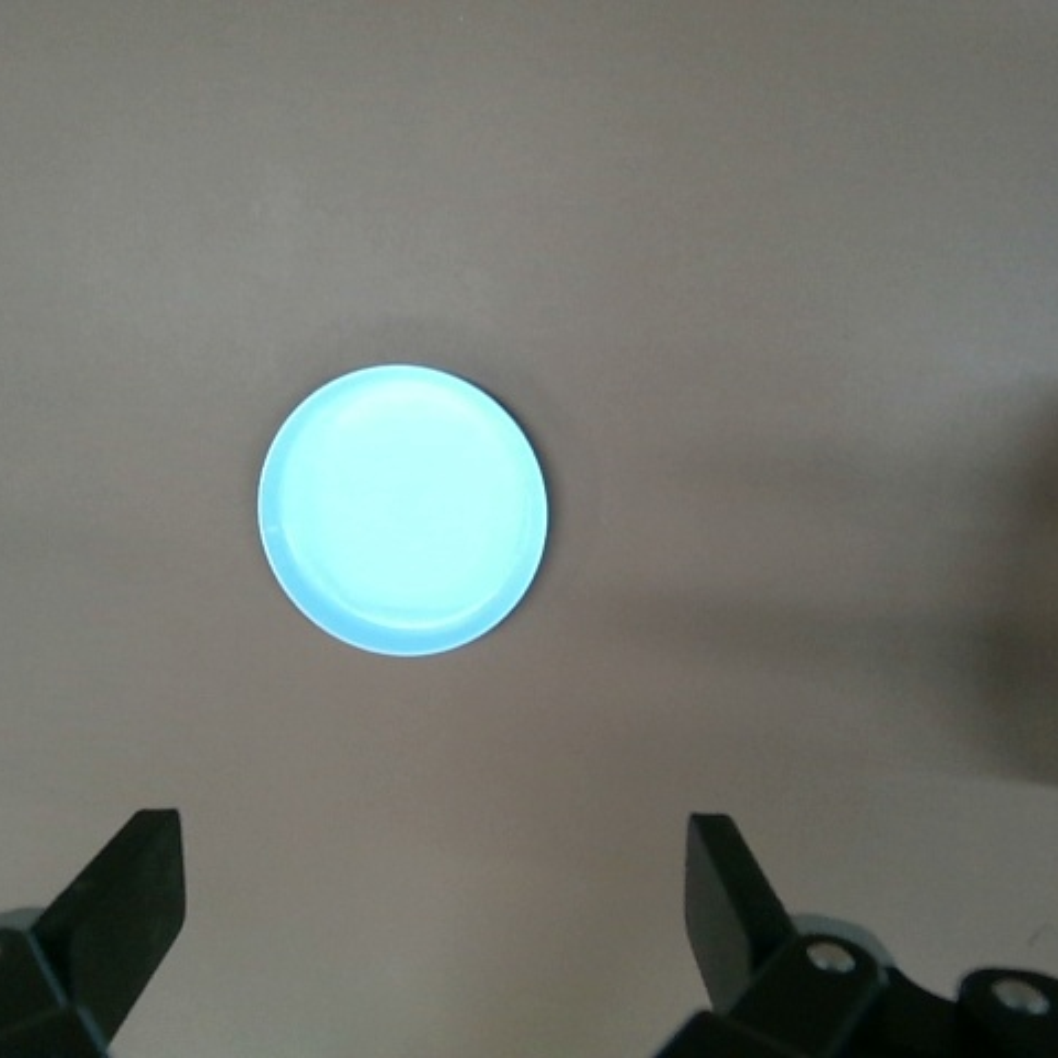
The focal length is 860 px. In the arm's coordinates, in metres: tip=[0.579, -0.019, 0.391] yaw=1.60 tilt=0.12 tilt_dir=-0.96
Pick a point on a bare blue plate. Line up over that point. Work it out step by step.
Bare blue plate: pixel (402, 508)
Where the gripper would land: (529, 545)
Offset right in the image ≈ -0.082 m
Offset up in the image ≈ 0.023 m
Image right, in the arm's axes = (cos(yaw), sin(yaw)) = (cos(1.60), sin(1.60)) = (-0.029, 1.000)
Image up, in the arm's axes = (-sin(yaw), cos(yaw)) = (-1.000, -0.029)
Move = offset right * image right + offset up * image up = -0.082 * (-0.029, 1.000) + 0.023 * (-1.000, -0.029) = (-0.021, -0.083) m
Goal = tip + move = (0.579, -0.019) + (-0.021, -0.083) = (0.558, -0.102) m
Length of the move = sqrt((-0.021)^2 + (-0.083)^2) = 0.086 m
Already lined up (within 0.02 m)? 0.086 >= 0.02, so no
